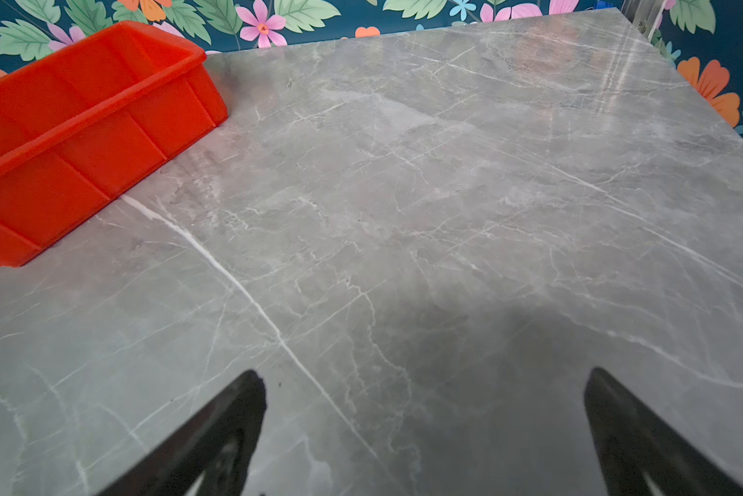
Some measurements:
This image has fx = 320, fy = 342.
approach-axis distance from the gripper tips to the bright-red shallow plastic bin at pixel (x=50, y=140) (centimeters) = 13.9
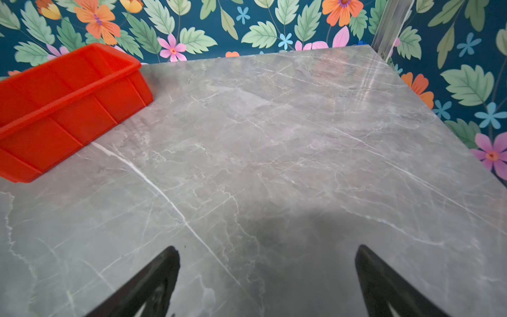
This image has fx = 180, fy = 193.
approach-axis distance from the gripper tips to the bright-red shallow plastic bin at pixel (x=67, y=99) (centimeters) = 14.8
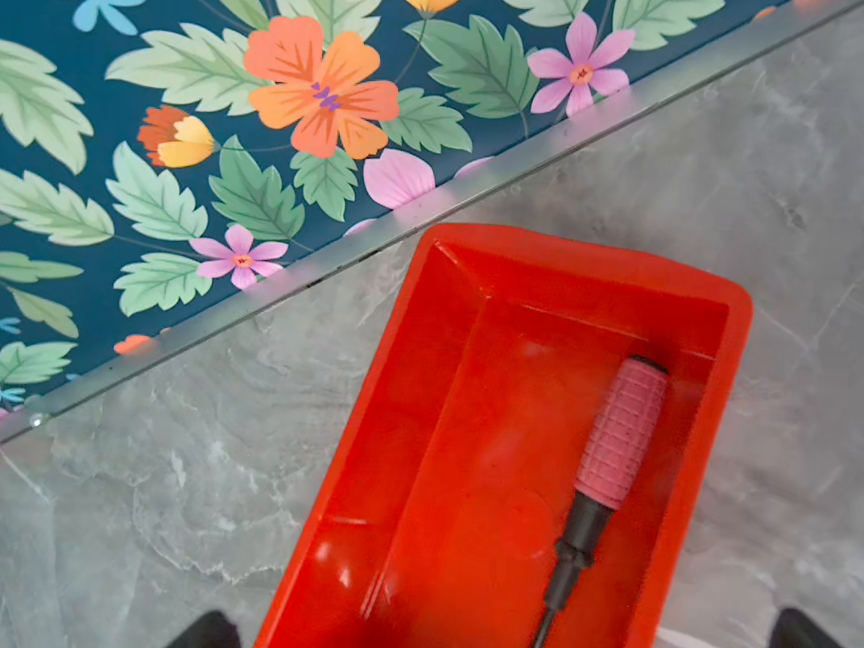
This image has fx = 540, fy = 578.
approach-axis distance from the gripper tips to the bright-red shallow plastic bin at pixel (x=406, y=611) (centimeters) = 10.1
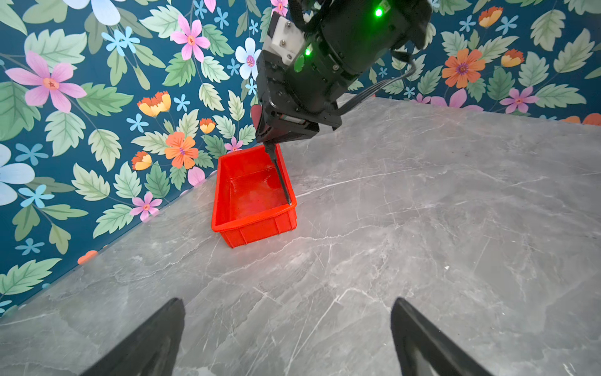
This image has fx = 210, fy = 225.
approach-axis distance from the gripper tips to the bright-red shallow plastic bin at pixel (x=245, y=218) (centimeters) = 20.0
